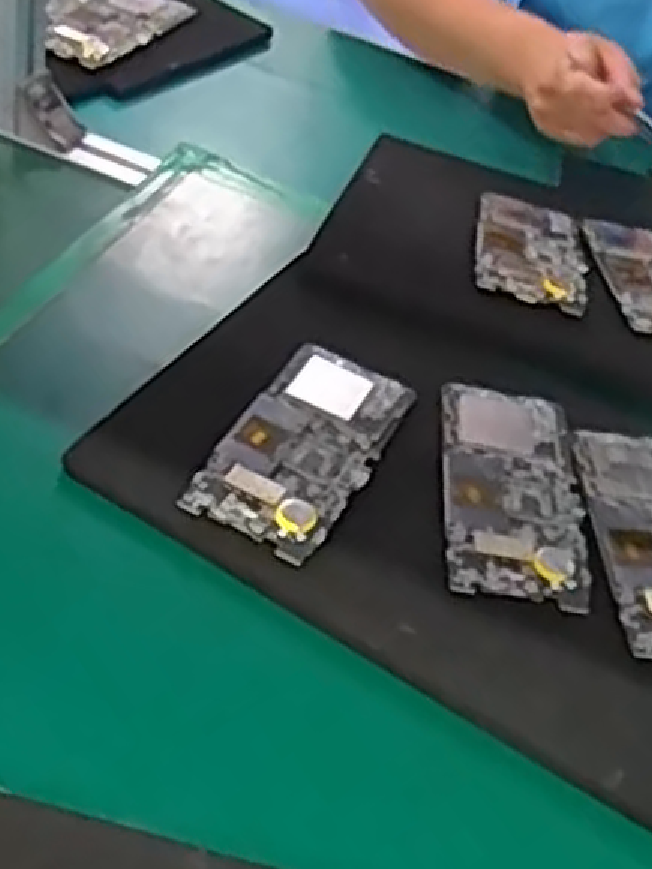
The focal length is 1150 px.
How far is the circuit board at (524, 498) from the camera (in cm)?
61.4
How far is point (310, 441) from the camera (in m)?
0.608
